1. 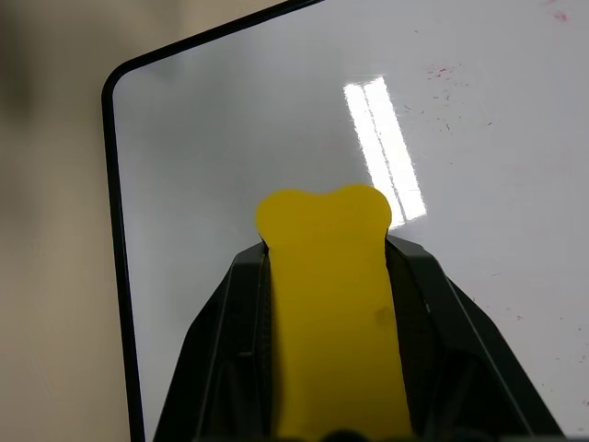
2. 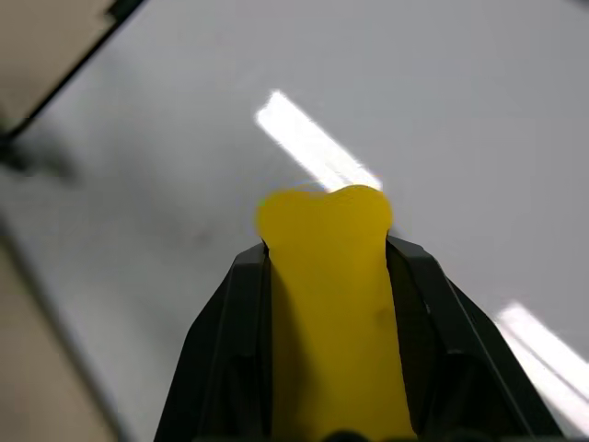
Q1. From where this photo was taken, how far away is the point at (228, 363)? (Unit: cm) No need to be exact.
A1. about 6 cm

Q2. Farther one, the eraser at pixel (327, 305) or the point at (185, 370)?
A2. the eraser at pixel (327, 305)

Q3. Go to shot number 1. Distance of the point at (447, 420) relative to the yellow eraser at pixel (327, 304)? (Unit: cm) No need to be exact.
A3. about 3 cm

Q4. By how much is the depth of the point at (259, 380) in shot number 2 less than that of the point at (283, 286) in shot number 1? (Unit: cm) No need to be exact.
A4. 2 cm

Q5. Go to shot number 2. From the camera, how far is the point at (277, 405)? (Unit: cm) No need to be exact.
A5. about 8 cm

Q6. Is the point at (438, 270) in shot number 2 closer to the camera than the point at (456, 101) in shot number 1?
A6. yes

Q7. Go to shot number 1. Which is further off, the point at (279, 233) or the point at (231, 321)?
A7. the point at (279, 233)

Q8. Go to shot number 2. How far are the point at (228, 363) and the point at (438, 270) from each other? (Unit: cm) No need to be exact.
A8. about 5 cm

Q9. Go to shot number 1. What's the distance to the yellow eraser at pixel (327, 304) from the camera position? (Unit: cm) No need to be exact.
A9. about 8 cm

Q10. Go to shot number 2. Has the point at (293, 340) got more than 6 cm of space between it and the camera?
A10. yes

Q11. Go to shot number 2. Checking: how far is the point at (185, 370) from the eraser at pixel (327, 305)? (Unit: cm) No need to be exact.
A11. about 4 cm

